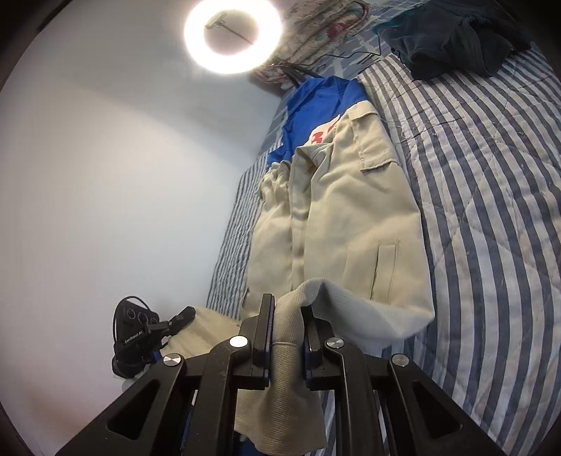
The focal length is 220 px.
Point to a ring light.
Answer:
(231, 33)

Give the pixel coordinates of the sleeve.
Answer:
[368, 309]

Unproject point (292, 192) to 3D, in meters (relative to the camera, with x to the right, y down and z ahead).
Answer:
(0.019, -0.083, 0.349)

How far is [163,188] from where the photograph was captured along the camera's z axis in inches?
23.83

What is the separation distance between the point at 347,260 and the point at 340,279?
2.3 centimetres

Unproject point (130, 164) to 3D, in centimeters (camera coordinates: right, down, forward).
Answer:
(-48.2, -25.1, 53.5)

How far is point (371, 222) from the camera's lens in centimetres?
22.2

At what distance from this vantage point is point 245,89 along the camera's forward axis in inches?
36.52

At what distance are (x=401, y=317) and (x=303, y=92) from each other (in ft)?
1.858

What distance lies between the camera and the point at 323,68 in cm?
65.2

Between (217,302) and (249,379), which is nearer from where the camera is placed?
(249,379)

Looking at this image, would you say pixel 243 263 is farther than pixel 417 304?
Yes

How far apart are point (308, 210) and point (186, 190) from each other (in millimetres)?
504

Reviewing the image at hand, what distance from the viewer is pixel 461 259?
0.435ft

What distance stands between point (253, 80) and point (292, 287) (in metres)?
1.230

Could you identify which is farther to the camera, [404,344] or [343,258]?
[343,258]

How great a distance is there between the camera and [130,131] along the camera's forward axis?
1.764 ft

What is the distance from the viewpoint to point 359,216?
0.237m

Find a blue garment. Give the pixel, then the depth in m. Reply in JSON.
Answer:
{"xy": [312, 105], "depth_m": 0.458}

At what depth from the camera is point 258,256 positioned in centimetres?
35.8
